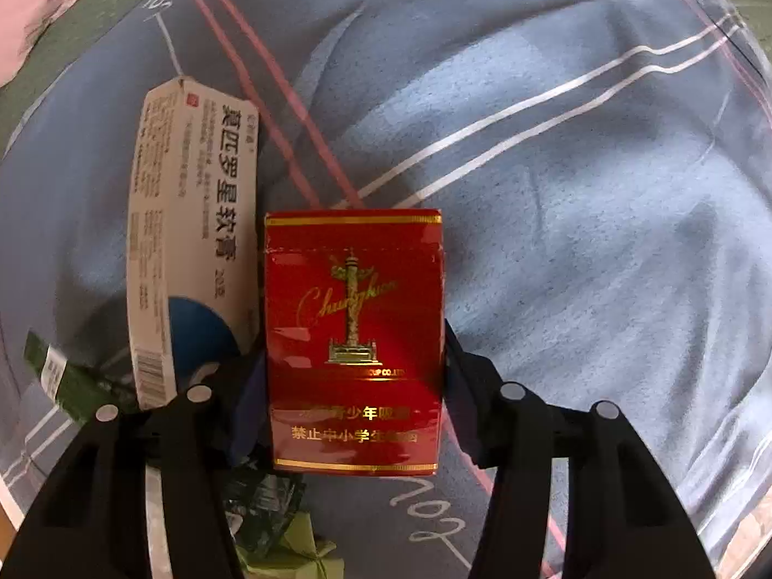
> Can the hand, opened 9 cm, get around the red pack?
Yes
